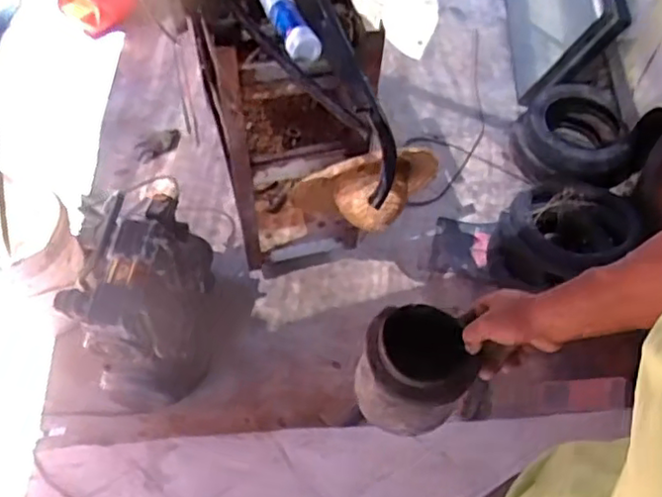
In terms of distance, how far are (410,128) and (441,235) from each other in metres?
0.55

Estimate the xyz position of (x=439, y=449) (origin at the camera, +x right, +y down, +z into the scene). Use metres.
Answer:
(0.241, 0.444, 1.424)

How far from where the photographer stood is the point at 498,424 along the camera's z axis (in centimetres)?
142.2

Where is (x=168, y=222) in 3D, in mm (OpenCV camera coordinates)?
(-389, -65, 1661)

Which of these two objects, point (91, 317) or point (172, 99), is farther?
point (172, 99)

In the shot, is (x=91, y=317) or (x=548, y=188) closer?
(x=91, y=317)

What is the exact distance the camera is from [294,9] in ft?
4.24

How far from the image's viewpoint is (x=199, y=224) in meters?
2.13

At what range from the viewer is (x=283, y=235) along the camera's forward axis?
1917 mm

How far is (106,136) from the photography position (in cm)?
225.0

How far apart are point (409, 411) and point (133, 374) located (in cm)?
107.6

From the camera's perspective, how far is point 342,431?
1523 mm

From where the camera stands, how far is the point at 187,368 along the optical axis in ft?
5.73

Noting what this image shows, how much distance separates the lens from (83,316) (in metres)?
1.46

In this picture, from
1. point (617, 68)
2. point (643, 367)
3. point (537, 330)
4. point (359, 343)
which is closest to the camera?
point (643, 367)

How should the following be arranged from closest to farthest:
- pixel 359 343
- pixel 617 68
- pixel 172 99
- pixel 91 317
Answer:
pixel 91 317 < pixel 359 343 < pixel 617 68 < pixel 172 99

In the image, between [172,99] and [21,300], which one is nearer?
[21,300]

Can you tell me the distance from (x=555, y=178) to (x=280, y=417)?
1.13 m

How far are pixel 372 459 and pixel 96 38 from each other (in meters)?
1.91

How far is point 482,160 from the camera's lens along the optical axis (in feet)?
7.57

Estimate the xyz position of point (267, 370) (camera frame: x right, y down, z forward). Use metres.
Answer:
(-0.165, 0.330, 1.807)

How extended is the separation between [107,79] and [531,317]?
2102 millimetres

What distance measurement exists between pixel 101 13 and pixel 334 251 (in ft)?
4.50
